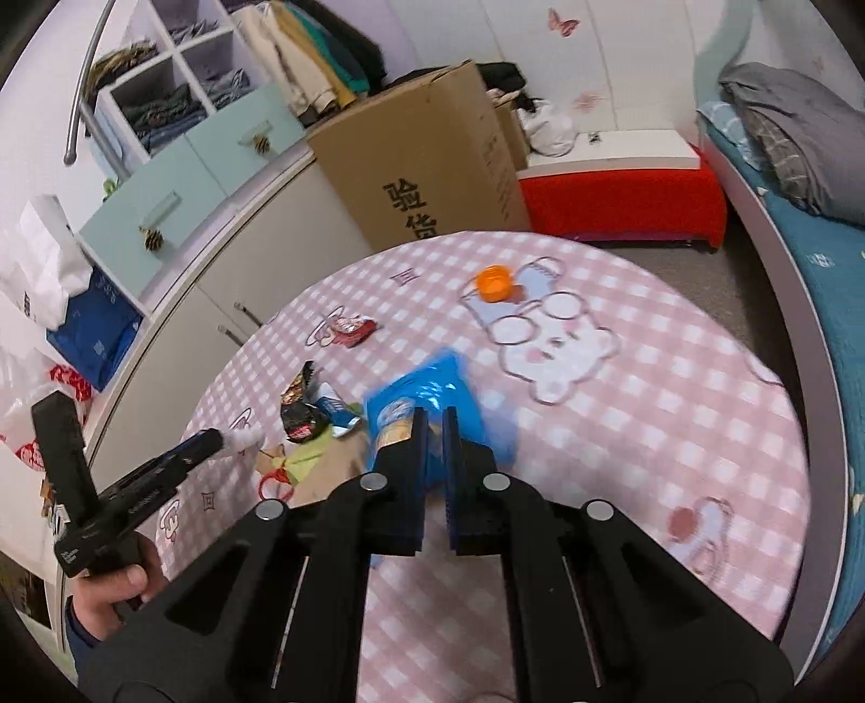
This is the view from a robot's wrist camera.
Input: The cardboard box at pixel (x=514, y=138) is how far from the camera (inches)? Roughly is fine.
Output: It's roughly 39 in from the lens.
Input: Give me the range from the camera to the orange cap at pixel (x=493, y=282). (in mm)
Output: I'd say 254 mm.
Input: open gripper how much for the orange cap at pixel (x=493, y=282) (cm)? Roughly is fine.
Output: It's about 3 cm across.
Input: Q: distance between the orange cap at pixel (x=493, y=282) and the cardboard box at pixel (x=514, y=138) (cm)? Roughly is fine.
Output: About 99 cm.
